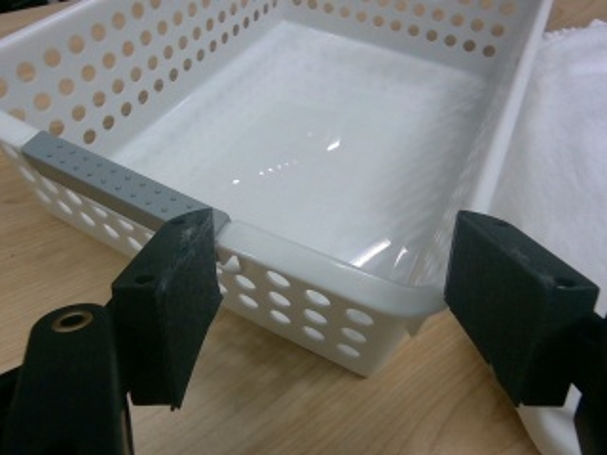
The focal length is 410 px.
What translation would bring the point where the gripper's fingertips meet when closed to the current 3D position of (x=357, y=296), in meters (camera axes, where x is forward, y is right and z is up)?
(-0.016, 0.005, -0.010)

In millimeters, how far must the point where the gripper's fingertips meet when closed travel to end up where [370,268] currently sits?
99

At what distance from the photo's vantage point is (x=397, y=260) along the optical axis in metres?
0.211

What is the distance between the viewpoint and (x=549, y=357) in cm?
7.2

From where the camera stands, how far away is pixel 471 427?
163 millimetres

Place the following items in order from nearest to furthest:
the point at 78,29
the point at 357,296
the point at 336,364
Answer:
the point at 357,296
the point at 336,364
the point at 78,29

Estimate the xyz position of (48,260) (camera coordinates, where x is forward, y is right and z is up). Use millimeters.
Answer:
(201, -128, -17)

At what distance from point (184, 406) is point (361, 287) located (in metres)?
0.106

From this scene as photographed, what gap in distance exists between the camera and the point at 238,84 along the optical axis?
30.2 cm

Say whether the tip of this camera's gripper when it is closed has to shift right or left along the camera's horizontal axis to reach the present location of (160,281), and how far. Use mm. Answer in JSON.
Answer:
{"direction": "left", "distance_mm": 33}

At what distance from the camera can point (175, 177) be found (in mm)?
240

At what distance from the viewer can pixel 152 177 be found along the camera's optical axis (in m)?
0.239

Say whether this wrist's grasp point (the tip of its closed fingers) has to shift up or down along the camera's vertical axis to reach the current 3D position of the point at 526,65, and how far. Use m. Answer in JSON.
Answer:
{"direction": "up", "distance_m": 0.077}

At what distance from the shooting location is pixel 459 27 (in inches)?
12.00

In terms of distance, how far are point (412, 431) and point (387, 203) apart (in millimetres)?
119

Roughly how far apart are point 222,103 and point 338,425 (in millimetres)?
219

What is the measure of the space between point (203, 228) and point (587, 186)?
15.0 centimetres

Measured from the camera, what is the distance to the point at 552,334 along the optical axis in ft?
0.232

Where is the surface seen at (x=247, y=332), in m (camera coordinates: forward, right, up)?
(0.183, -0.025, -0.047)

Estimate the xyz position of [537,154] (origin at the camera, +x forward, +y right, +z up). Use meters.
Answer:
(0.181, 0.102, 0.032)

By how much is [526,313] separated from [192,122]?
0.801 ft

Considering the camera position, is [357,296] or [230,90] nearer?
[357,296]

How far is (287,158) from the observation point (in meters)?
0.255

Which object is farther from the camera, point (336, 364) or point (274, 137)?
point (274, 137)

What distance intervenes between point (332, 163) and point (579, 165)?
128 mm

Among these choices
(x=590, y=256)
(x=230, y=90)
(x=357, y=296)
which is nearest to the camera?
(x=357, y=296)

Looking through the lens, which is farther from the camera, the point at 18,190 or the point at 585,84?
the point at 18,190
